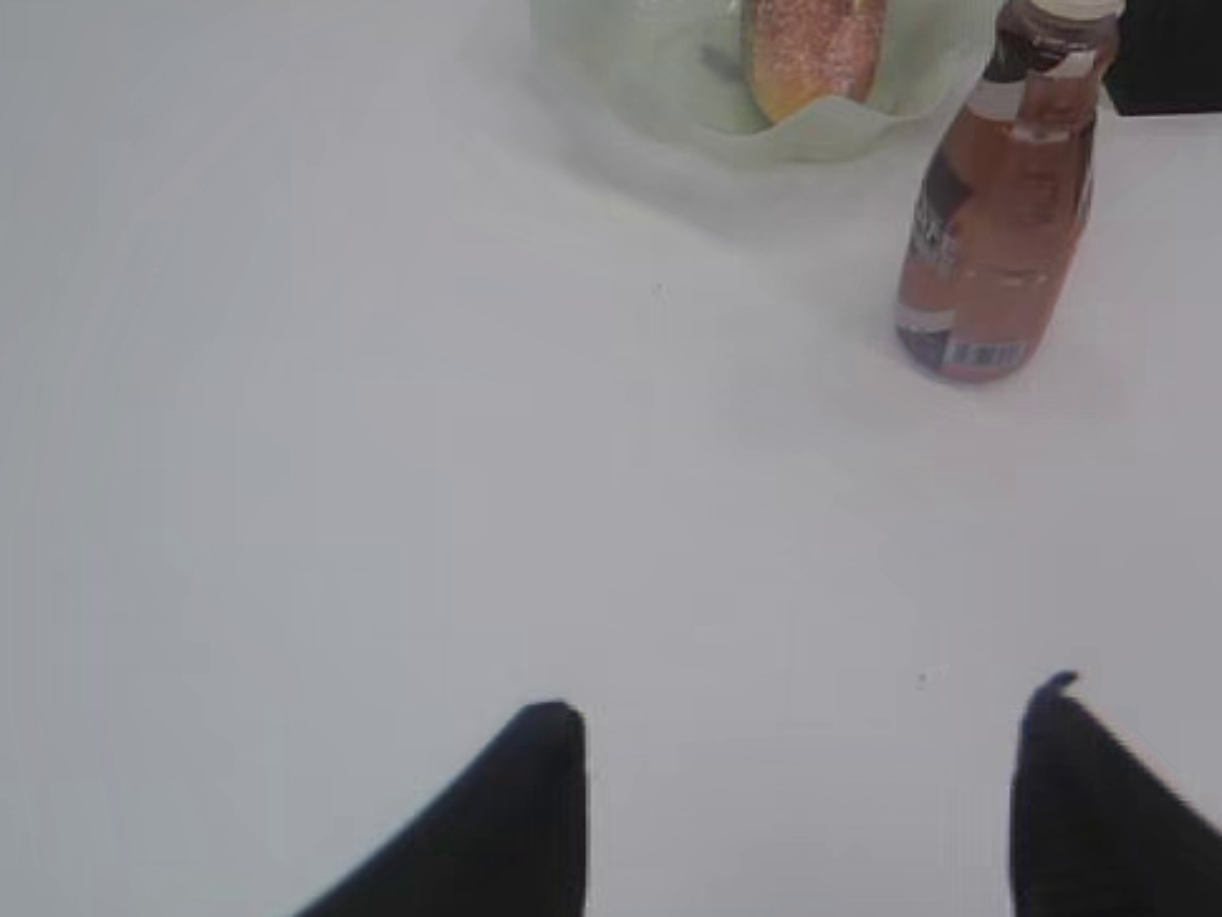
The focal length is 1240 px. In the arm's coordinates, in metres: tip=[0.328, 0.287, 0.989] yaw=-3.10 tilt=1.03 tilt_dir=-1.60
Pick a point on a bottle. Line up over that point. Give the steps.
Bottle: at (998, 218)
Spot straight below the gripper: below the picture
Gap right in the picture ≈ 0.084 m
Gap up in the picture ≈ 0.260 m
Picture right, in the arm's axes = (cos(yaw), sin(yaw)) = (cos(-3.10), sin(-3.10)) = (-0.999, -0.042)
Picture up, in the arm's axes = (-sin(yaw), cos(yaw)) = (0.042, -0.999)
Move = gap right · picture right + gap up · picture up = 0.084 · (-0.999, -0.042) + 0.260 · (0.042, -0.999) = (-0.073, -0.263) m
New position = tip + move = (0.328, 0.287) + (-0.073, -0.263) = (0.255, 0.024) m
Distance to move = √((-0.073)² + (-0.263)²) = 0.273 m
Lined up already (within 0.02 m)? 0.273 ≥ 0.02, so no
